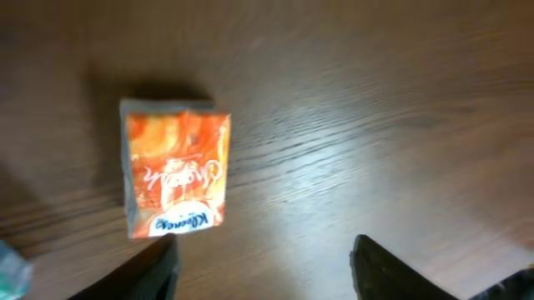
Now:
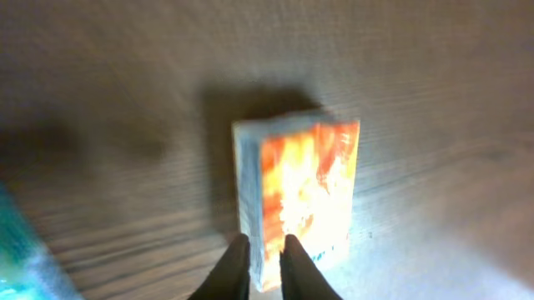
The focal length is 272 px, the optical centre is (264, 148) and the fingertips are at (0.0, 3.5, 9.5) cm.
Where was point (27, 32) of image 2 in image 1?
out of view
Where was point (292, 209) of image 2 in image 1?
[157, 174]
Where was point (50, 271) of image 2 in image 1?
out of view
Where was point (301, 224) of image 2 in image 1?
[168, 189]
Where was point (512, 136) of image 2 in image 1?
[441, 104]
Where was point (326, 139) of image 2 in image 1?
[193, 124]
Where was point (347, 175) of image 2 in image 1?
[217, 156]
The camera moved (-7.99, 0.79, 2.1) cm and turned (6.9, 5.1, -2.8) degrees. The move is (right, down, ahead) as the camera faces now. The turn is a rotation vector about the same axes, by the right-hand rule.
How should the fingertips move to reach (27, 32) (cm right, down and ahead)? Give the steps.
In image 1: out of view, so can't triangulate
Depth by eye ≈ 8.1 cm
Right of the camera = (x - centre x) * depth / focal length = (27 - 264) * 8.1 / 272 = -7.1 cm
Down from the camera = (y - centre y) * depth / focal length = (32 - 148) * 8.1 / 272 = -3.5 cm
Offset = (right, down, depth) - fingertips = (-7.1, -3.5, 8.1) - (0.0, 3.5, 9.5) = (-7.1, -7.0, -1.4) cm
Between the fingers? no
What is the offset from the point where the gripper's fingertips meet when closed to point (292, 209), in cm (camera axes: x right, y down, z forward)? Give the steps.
In image 1: (157, 174)
Lens distortion: small
Without the rotation = (157, 174) rotated by (-6.9, -5.1, 2.8) degrees = (124, 203)
Disparity in x = 124 - 292 = -168 px
Pixels from centre = 124 - 264 = -140 px
Depth = (focal length * move right - pixels from centre * move ahead) / disparity = (272 * (-7.99) - (-140) * 2.1) / (-168) = (-2173.28 - (-294)) / (-168) = -1879.28 / (-168) = 11.2 cm
Right of the camera = (x - centre x) * depth / focal length = (292 - 264) * 11.2 / 272 = 1.2 cm
Down from the camera = (y - centre y) * depth / focal length = (209 - 148) * 11.2 / 272 = 2.5 cm
Offset = (right, down, depth) - fingertips = (1.2, 2.5, 11.2) - (0.0, 3.5, 9.5) = (1.2, -1.0, 1.7) cm
Between the fingers? no
